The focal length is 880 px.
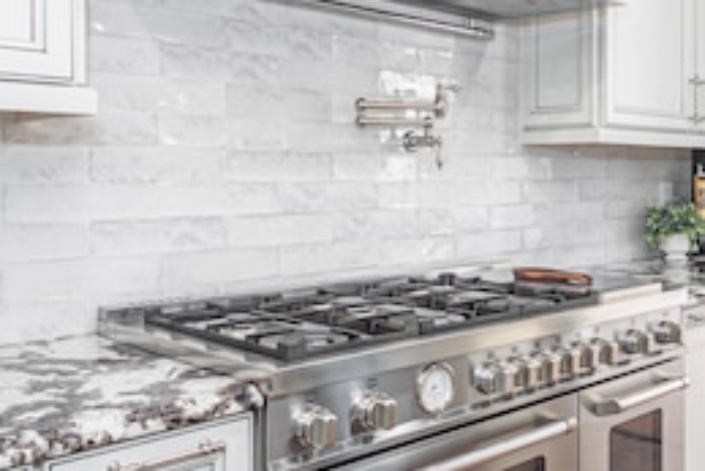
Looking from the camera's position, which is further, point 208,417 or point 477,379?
point 477,379

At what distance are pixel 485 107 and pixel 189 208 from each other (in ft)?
3.57

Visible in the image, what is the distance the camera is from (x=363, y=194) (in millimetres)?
2501

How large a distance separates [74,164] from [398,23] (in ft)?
3.20

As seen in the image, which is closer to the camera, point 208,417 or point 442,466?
point 208,417

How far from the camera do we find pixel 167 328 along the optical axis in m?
1.87

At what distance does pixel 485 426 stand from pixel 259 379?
0.57 meters

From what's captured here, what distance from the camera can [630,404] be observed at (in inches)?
85.4

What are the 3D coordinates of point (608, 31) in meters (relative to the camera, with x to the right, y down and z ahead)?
(0.81, -0.65, 2.67)

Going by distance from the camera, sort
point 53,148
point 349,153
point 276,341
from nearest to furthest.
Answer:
point 276,341
point 53,148
point 349,153

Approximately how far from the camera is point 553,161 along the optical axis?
3.05 meters

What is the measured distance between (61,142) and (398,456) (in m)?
0.97

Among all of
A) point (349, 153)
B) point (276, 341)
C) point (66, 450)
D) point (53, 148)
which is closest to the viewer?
point (66, 450)

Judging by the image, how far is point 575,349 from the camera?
6.72 ft

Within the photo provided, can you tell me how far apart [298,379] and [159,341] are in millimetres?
398

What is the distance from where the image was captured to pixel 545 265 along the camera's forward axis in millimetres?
3023

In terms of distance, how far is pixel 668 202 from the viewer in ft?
11.5

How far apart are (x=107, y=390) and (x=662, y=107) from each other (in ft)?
6.83

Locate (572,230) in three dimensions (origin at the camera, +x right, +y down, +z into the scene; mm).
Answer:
(808, -20, 3132)

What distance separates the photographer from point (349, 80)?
96.3 inches

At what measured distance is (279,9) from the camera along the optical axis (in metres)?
2.30

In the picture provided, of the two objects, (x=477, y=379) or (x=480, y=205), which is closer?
(x=477, y=379)

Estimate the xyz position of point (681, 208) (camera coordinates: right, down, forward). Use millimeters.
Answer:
(1254, -101, 3196)
